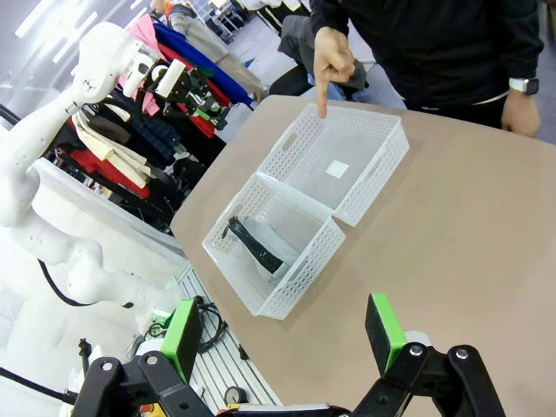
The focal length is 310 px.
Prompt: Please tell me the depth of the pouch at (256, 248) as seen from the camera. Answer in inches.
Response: 22.1 inches.

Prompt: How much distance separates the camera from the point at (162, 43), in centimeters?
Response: 165.8 centimeters.

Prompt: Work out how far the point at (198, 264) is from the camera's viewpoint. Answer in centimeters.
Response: 83.4 centimeters.

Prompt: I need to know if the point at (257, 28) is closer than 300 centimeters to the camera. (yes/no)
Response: No.

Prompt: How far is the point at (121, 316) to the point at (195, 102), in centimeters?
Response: 183.7 centimeters.

